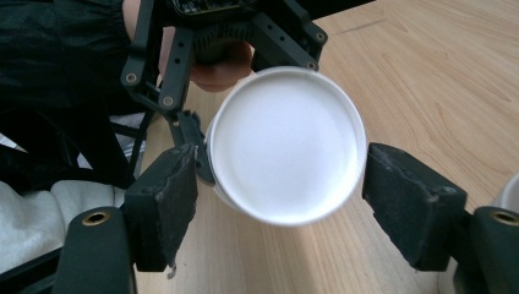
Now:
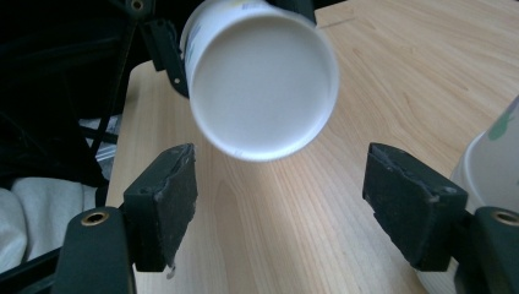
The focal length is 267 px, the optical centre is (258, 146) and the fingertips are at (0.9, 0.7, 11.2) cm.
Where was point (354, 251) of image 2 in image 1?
[377, 274]
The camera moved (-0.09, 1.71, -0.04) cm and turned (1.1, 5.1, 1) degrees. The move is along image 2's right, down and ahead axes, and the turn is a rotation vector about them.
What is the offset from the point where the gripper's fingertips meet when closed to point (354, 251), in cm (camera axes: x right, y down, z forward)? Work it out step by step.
Match in image 1: (377, 274)
Lens distortion: small
Corrected for the turn = (377, 274) rotated by (-1.1, -5.1, -1) degrees = (353, 274)
Parallax in y = 274 - 251 = 23 px
Pixels from centre = 274 - 146 = 128 px
Depth = (focal length * move down - pixels from centre * move ahead) / parallax = (267 * 1.71 - 128 * (-0.04)) / 23 = (456.57 - (-5.12)) / 23 = 461.69 / 23 = 20.1 cm
Right of the camera = (x - centre x) * depth / focal length = (354 - 258) * 20.1 / 267 = 7.2 cm
Down from the camera = (y - centre y) * depth / focal length = (251 - 146) * 20.1 / 267 = 7.9 cm
Offset = (right, down, depth) - fingertips = (7.2, 7.9, 20.1) - (0.9, 0.7, 11.2) = (6.3, 7.2, 8.9) cm
Between the fingers? no
